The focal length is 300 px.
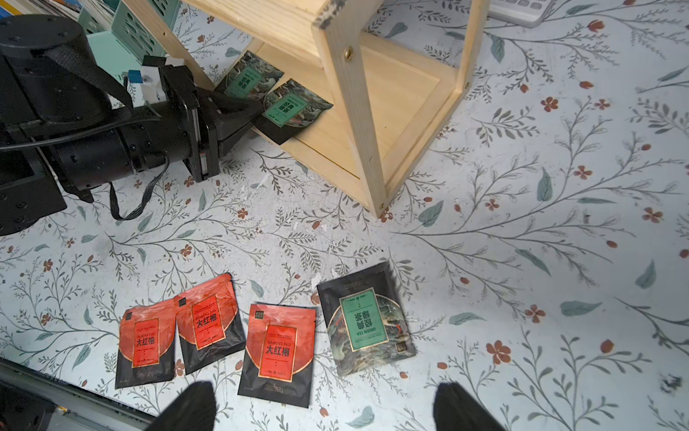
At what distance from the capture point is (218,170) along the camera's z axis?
343mm

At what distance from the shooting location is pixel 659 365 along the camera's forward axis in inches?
9.87

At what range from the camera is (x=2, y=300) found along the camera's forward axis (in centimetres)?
42.0

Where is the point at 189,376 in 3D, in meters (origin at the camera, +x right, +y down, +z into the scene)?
(-0.179, 0.173, 0.327)

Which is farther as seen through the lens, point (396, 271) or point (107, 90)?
point (396, 271)

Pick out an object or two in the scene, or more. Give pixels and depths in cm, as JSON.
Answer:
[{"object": "green tea bag", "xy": [291, 109], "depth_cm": 38.1}]

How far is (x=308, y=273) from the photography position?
0.34 m

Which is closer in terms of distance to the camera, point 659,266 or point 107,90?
point 107,90

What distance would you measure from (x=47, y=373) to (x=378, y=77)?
0.56 metres

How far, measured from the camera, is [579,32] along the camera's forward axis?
1.190 ft

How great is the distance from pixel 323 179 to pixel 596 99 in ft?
0.99

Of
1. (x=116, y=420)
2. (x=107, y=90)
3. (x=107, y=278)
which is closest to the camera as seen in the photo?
(x=107, y=90)

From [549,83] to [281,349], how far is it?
15.82 inches

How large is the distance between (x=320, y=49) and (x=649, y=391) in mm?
340

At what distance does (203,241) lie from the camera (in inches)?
14.95

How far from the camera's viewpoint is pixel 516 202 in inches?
12.44

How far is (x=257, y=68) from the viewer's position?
0.42 metres

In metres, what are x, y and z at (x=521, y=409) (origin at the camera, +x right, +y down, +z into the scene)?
(0.150, 0.155, 0.258)
